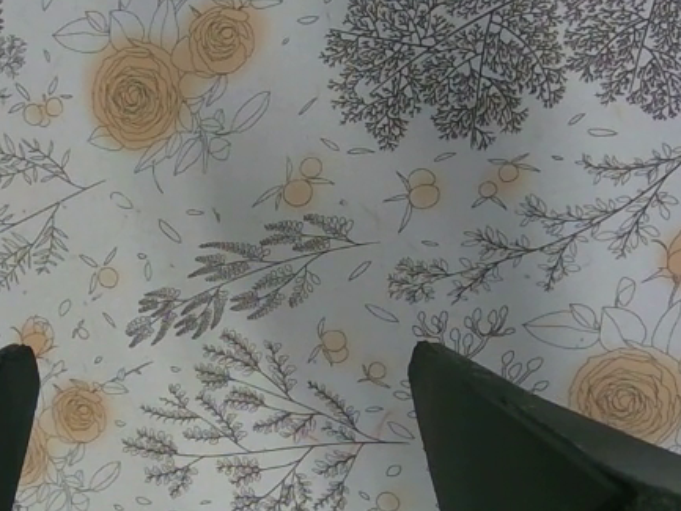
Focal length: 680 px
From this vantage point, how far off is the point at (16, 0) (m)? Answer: 0.272 m
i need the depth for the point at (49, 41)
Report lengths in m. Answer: 0.272 m
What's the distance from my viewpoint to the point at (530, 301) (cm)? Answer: 26.5 cm
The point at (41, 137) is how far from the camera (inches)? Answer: 10.9 in
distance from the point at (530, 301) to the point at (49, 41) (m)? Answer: 0.219 m
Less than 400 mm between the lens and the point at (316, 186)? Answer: Yes
